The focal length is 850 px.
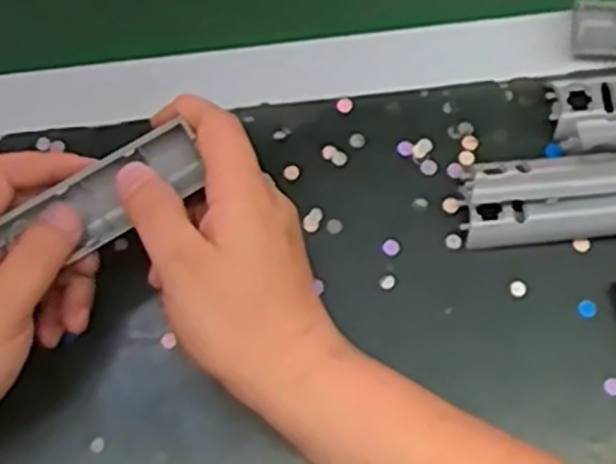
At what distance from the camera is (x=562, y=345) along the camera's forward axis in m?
0.419

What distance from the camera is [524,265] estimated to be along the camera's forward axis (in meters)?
0.430

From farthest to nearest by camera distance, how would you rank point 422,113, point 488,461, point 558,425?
point 422,113
point 558,425
point 488,461

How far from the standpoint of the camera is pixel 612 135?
423 mm

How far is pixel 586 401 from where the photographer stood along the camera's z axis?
41.3 cm

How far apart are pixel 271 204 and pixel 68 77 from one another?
17.4cm

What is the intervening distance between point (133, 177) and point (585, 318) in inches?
8.97

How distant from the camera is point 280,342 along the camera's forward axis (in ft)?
1.172

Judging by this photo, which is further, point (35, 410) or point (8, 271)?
point (35, 410)

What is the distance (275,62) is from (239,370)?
0.194 m

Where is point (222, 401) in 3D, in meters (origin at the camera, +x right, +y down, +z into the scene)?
(-0.042, 0.082, 0.414)

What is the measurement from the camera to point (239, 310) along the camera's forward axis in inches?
14.06

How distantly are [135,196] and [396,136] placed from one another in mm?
153

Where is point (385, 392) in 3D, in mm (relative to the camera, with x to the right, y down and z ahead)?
(32, 67, 356)

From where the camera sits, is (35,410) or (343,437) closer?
(343,437)

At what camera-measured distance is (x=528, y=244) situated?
0.433m

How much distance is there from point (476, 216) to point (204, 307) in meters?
0.152

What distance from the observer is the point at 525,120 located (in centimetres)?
45.9

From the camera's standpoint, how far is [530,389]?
1.364 ft

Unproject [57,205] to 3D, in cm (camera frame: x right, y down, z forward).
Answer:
(-11.4, -1.2, 38.5)

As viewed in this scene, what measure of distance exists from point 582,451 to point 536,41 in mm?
217

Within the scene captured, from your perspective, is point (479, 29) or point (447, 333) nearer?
point (447, 333)

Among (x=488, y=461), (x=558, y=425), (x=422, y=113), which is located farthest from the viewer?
(x=422, y=113)
